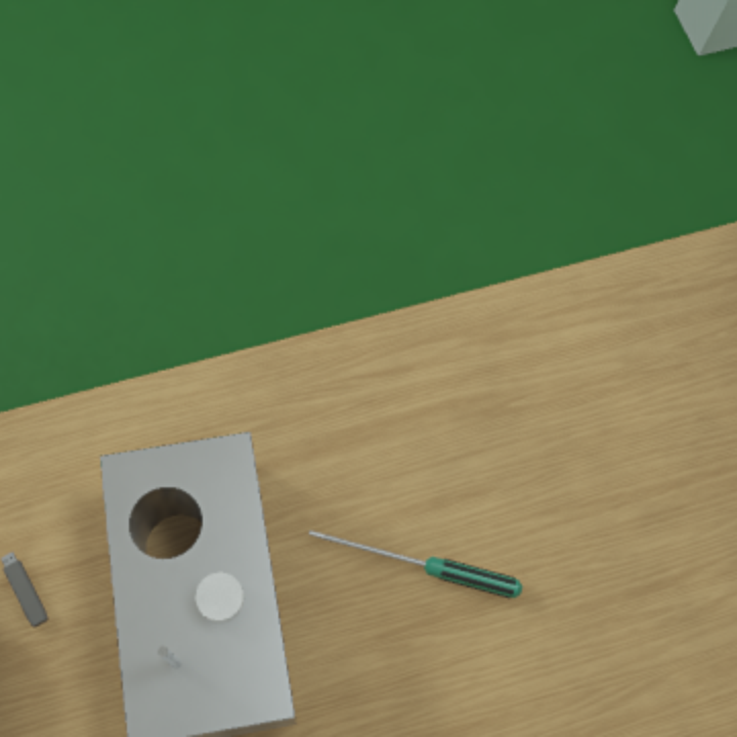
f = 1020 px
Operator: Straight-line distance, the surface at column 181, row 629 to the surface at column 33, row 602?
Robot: 11.2 cm.
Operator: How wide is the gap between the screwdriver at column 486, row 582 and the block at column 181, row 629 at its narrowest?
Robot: 2.5 cm.
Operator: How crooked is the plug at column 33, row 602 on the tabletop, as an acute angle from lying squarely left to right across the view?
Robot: 58 deg.
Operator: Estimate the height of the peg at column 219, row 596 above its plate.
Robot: 1.1 cm.
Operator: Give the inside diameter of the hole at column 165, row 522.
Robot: 4.0 cm.
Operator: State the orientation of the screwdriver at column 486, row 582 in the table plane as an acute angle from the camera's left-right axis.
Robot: 14 deg.
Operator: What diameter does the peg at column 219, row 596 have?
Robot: 2.5 cm.
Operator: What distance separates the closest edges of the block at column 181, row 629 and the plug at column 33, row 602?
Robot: 4.8 cm.
